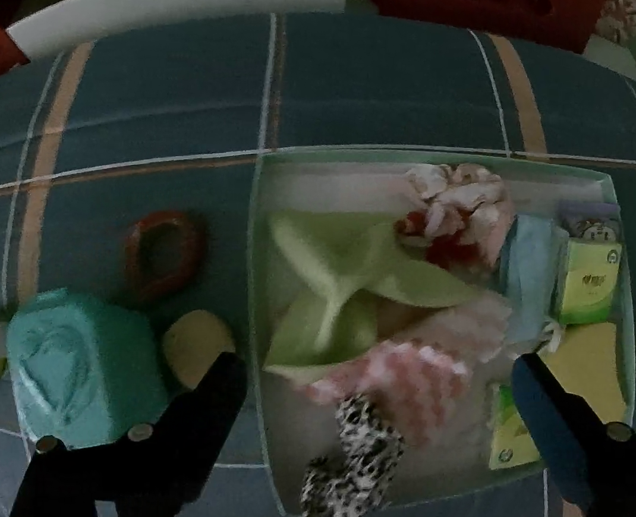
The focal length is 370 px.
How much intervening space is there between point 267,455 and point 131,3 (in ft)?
1.372

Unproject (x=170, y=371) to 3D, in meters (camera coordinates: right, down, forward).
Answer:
(-0.102, 0.075, 0.227)

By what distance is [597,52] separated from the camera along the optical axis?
405mm

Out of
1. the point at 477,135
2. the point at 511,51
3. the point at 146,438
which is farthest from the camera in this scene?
the point at 511,51

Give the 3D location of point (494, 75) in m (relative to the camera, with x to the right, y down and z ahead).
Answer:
(0.160, -0.175, 0.285)

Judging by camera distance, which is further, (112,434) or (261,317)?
(261,317)

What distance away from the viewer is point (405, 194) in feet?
0.821

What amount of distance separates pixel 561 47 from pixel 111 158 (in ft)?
1.893

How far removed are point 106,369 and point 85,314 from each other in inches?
1.13

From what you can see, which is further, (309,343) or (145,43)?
(145,43)

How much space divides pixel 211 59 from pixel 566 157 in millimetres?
331

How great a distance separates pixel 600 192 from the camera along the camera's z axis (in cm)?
25.0

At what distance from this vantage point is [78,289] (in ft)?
0.767

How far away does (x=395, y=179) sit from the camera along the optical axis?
25.2 cm

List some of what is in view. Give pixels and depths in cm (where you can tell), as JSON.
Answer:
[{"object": "red ring", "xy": [161, 252]}, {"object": "yellowish oval sponge", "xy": [197, 347], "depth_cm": 22.3}, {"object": "blue plaid bed", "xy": [378, 88], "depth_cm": 27.3}]

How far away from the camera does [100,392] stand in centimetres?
14.7

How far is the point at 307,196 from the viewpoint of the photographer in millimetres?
249

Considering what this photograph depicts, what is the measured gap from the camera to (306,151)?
0.227 meters
